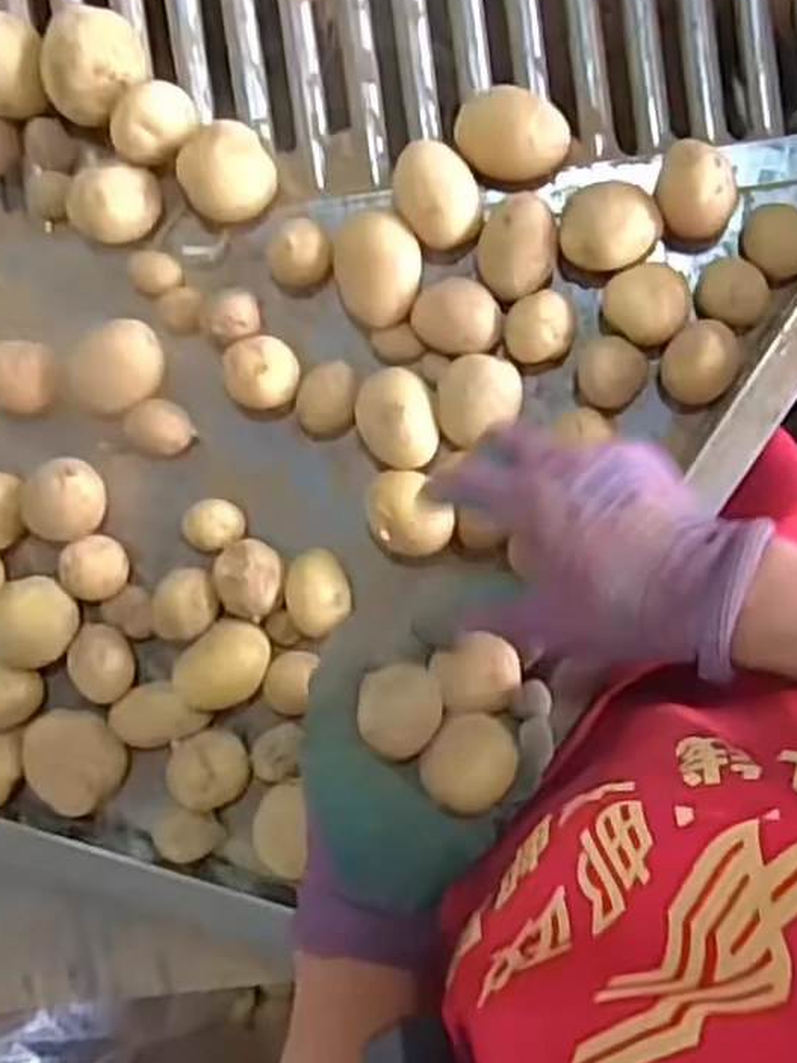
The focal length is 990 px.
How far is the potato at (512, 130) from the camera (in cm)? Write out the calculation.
Endpoints: (452, 137), (572, 138)
True size ≈ 6.3 cm
Size in the image = √((572 - 452)² + (138 - 137)²) = 120 px
Distance = focal length × true size / size in the image = 990 × 6.3 / 120 = 52.0 cm
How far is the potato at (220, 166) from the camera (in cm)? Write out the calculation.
Endpoints: (226, 119), (226, 226)
True size ≈ 5.7 cm
Size in the image = 226 - 119 = 107 px
Distance = focal length × true size / size in the image = 990 × 5.7 / 107 = 52.7 cm
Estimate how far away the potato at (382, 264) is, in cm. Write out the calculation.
Endpoints: (375, 210), (375, 331)
True size ≈ 6.4 cm
Size in the image = 331 - 210 = 121 px
Distance = focal length × true size / size in the image = 990 × 6.4 / 121 = 52.4 cm
